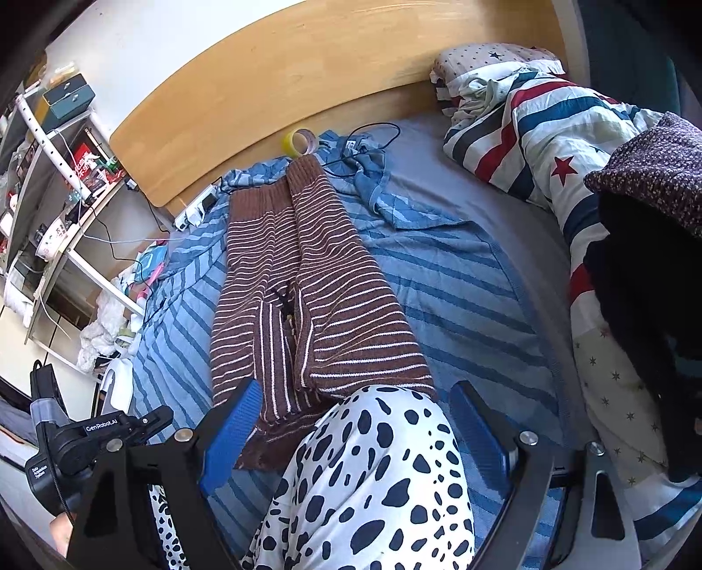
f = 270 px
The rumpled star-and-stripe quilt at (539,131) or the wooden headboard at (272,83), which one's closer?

rumpled star-and-stripe quilt

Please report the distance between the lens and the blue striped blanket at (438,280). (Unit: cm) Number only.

33.6

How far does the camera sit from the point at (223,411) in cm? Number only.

8.9

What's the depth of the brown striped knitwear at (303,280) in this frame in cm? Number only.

36.0

